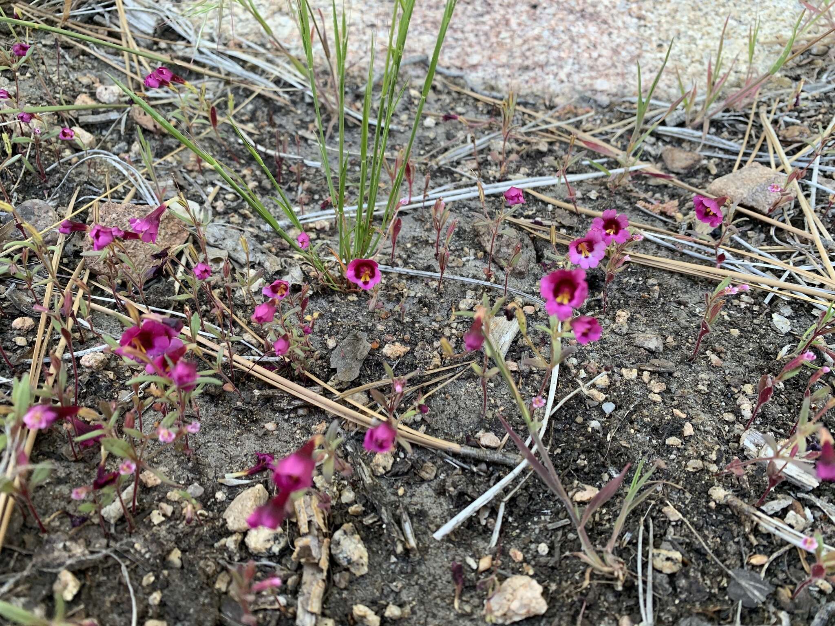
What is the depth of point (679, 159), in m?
0.346
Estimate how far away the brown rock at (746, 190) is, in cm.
32.1
